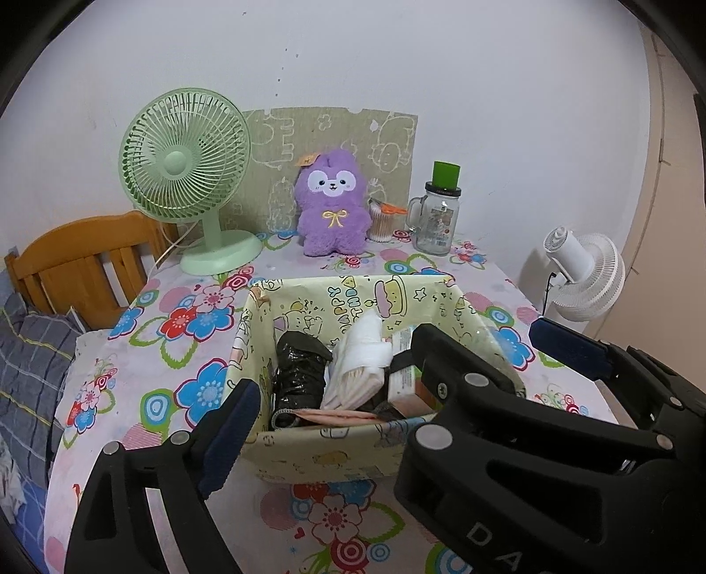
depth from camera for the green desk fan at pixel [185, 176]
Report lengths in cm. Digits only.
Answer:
29.1
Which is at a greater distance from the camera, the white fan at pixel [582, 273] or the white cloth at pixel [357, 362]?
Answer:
white fan
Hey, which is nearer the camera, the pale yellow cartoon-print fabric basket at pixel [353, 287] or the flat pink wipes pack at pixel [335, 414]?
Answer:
flat pink wipes pack
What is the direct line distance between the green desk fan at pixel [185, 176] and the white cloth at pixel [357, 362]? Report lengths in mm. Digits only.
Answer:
340
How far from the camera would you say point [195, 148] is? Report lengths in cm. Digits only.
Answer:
27.3
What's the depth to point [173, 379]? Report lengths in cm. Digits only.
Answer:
25.2
